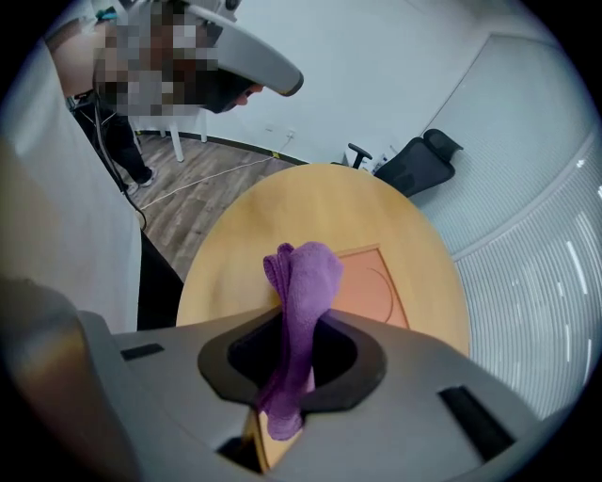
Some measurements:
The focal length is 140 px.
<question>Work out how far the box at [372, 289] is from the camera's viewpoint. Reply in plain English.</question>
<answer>The depth is 18.7 cm.</answer>
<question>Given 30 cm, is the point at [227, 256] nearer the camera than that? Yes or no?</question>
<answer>yes</answer>
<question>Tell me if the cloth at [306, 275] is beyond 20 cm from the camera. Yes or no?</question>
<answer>no</answer>
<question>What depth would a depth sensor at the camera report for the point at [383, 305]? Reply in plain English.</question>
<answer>Estimated at 17.9 cm.</answer>
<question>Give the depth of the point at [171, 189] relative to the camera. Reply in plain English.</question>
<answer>Somewhere near 101.6 cm.</answer>
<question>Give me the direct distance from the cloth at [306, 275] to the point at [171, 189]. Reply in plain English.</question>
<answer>157.3 cm or so.</answer>
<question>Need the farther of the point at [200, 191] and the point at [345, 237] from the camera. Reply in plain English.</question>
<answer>It's the point at [200, 191].</answer>
